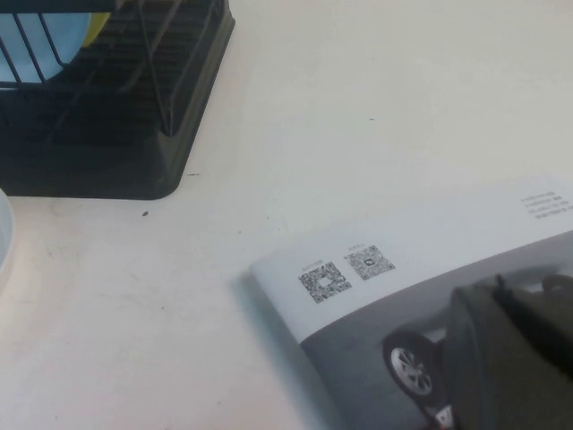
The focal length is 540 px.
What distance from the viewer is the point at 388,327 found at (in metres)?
0.25

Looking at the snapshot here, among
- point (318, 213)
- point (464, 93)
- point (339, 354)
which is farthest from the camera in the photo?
point (464, 93)

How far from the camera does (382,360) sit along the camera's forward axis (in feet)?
0.77

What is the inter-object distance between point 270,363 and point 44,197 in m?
0.20

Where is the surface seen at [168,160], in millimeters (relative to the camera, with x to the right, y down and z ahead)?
(-71, -39, 350)

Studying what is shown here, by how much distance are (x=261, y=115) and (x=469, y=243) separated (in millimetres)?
203

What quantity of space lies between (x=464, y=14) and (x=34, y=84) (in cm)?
43.1

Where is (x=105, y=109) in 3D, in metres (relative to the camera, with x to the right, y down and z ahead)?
(-0.115, -0.074, 0.361)

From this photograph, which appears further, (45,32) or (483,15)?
(483,15)

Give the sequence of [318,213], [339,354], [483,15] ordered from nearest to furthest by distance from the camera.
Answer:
[339,354]
[318,213]
[483,15]

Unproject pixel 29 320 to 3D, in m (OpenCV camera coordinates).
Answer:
(-0.129, 0.051, 0.283)

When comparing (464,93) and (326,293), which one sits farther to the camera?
(464,93)

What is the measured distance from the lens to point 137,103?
1.190ft

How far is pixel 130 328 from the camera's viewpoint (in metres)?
0.28

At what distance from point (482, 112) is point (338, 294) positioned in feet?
0.78

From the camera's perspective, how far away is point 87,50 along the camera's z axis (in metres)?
0.42

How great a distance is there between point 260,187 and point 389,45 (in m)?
0.25

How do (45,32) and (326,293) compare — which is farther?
(45,32)

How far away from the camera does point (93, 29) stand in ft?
1.36

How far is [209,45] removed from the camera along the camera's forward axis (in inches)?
18.46

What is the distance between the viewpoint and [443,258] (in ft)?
0.94

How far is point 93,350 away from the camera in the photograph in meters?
0.27

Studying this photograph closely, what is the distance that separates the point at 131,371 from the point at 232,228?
0.351 feet
